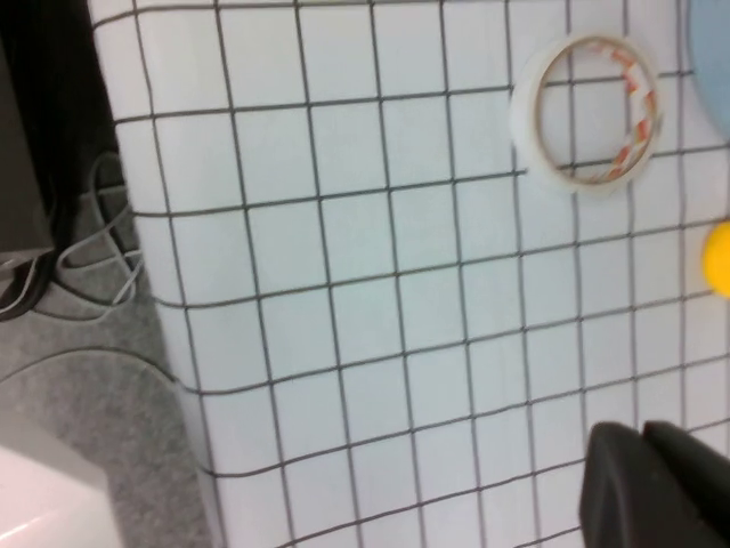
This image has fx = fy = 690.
Straight-line distance, the spot at 146,67 to the spot at 525,528?
A: 14.1 inches B: 28.2 inches
Answer: A: 14.1 inches
Is it the case that the spot at 720,489 is closer to the camera than the spot at 124,454?
A: Yes B: No
Answer: A: Yes
From where this photo was taken, how far away is the duck near 719,256?
A: 9.4 inches B: 17.6 inches C: 5.0 inches D: 33.0 inches
Answer: B: 17.6 inches
Depth to the spot at 139,430, please.
A: 23.9 inches B: 49.7 inches
Answer: B: 49.7 inches
Along the viewing direction, how far away is the spot at 146,67?
A: 39.9 inches B: 69.1 inches C: 13.3 inches D: 23.0 inches
Answer: C: 13.3 inches
Estimate the true distance between the duck near 719,256 and the spot at 261,450.
A: 12.3 inches B: 5.9 inches C: 25.5 inches D: 2.9 inches
Answer: A: 12.3 inches
Nearer to camera: the spot at 525,528, or the spot at 163,103?
A: the spot at 163,103 B: the spot at 525,528
Answer: A: the spot at 163,103
